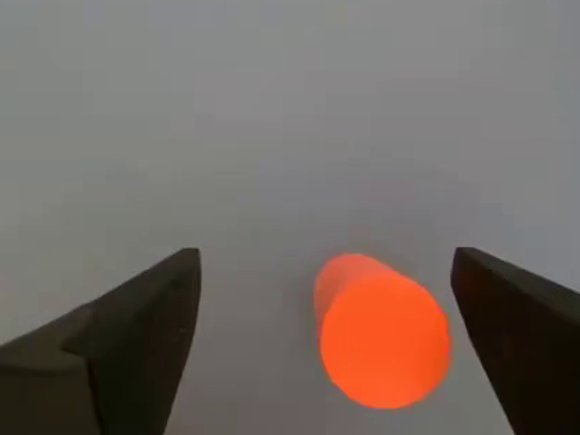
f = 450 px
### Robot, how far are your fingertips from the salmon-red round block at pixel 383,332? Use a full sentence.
The gap between the jaw tips and the salmon-red round block at pixel 383,332 is about 24 millimetres.

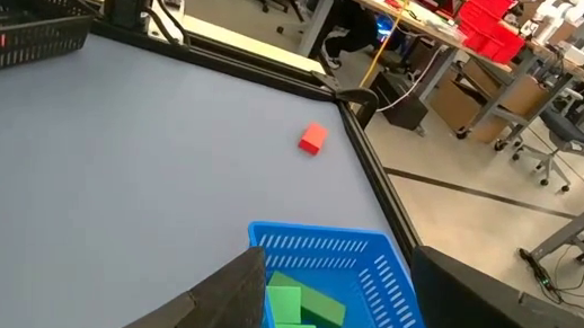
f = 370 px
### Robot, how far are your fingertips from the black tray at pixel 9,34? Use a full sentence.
The gap between the jaw tips and the black tray at pixel 9,34 is about 422 millimetres.

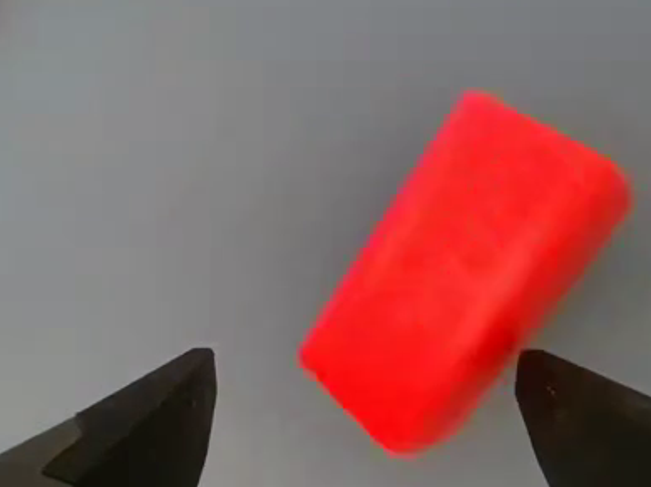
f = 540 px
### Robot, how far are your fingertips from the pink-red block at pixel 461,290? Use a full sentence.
The gap between the jaw tips and the pink-red block at pixel 461,290 is about 26 millimetres.

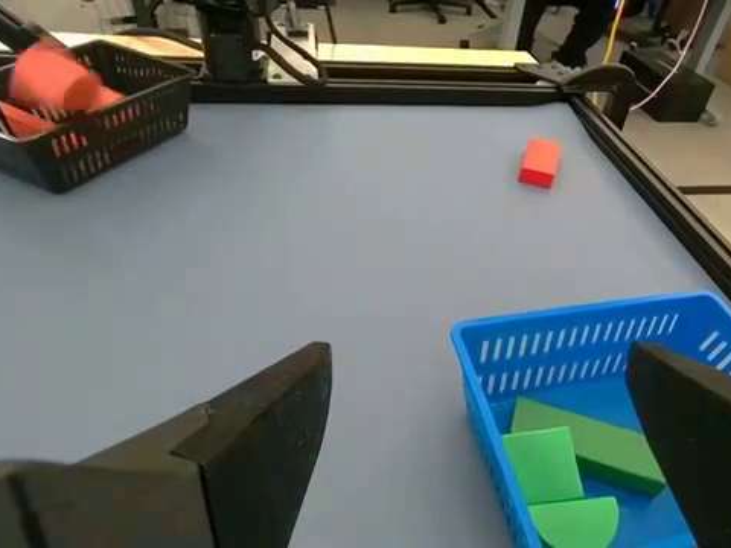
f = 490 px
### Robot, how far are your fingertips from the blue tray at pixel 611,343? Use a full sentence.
The gap between the jaw tips and the blue tray at pixel 611,343 is about 177 millimetres.

